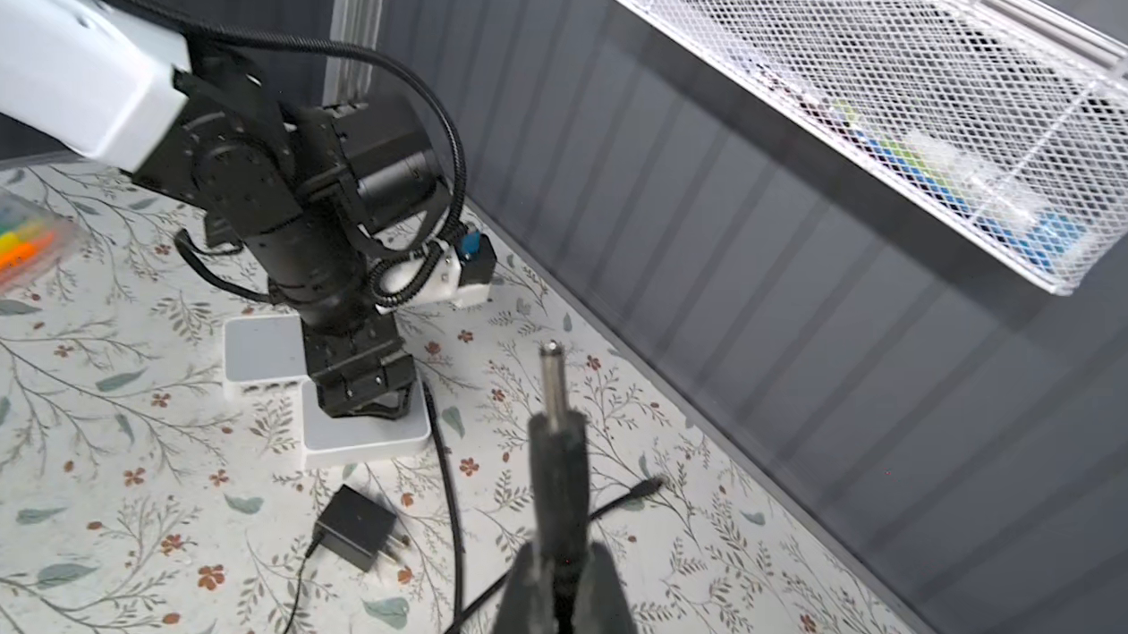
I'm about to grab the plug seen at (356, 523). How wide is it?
Looks like 5.3cm.
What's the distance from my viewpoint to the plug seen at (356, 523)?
Looks like 44.3cm.
